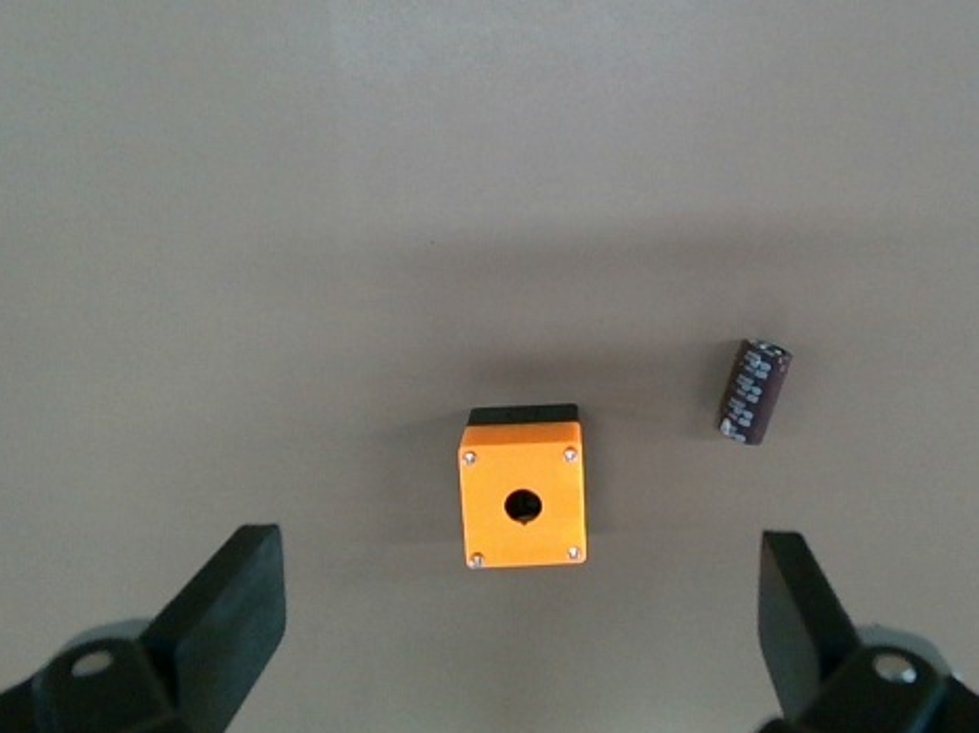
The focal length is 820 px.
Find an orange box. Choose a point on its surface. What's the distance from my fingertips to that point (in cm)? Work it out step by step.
Where the fingertips would meet: at (529, 551), depth ≈ 16.4 cm
Orange box: at (519, 461), depth ≈ 47.8 cm
Ahead = object depth - fingertip depth = 47.8 - 16.4 = 31.4 cm
Right of the fingertips ≈ -2.6 cm
Down from the fingertips ≈ 6.1 cm
Total distance = sqrt(ahead^2 + right^2 + down^2) = sqrt(31.4^2 + (-2.6)^2 + 6.1^2) = 32.1 cm
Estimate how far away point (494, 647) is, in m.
0.57
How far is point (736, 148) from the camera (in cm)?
50.8
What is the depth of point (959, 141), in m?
0.51
